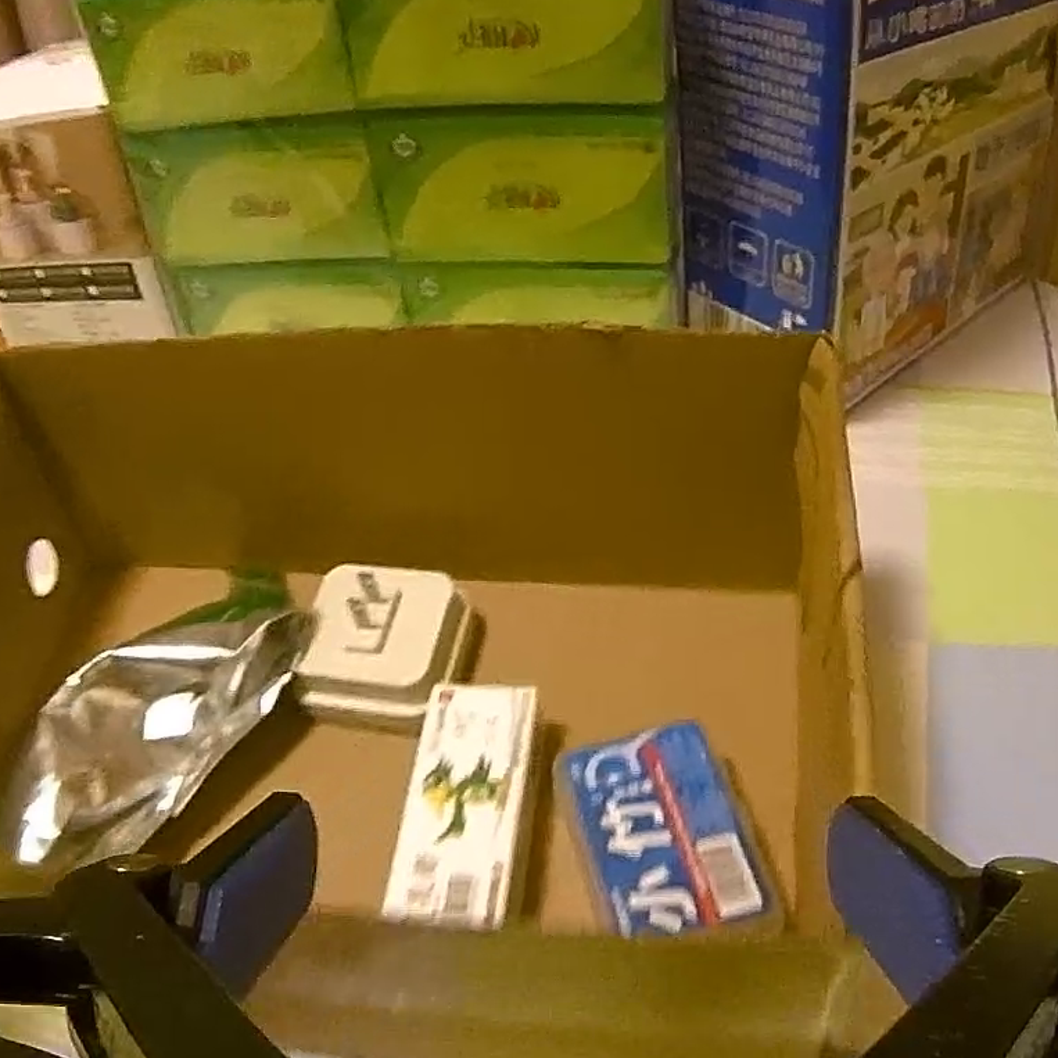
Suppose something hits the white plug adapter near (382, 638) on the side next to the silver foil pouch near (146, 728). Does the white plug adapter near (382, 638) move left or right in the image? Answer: Right
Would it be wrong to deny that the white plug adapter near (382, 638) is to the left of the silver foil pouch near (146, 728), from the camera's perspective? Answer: No
